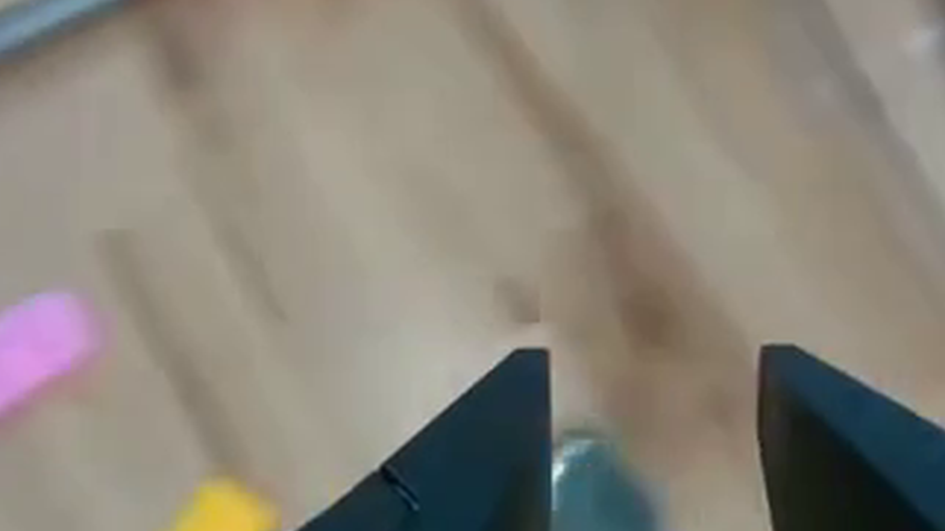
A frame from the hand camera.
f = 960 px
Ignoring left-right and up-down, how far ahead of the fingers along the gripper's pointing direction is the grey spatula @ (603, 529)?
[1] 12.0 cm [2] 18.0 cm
[2]

